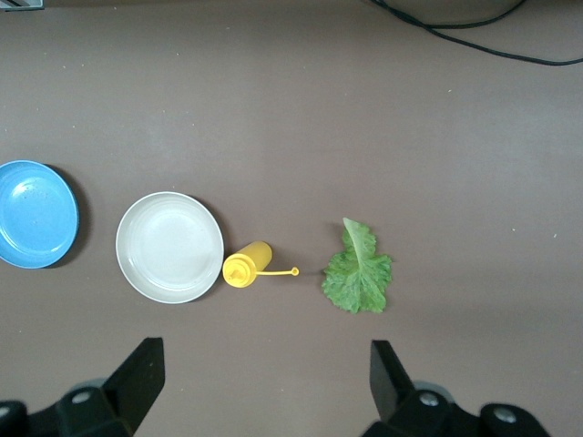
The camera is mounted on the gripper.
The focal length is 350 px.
With pixel x growing to the right, is the gripper's x-coordinate smaller or larger than the lettuce leaf's in the camera image?
Answer:
smaller
Splitting the photo into two halves along a vertical line through the gripper, is the lettuce leaf found in the right or left part?
Answer:
right
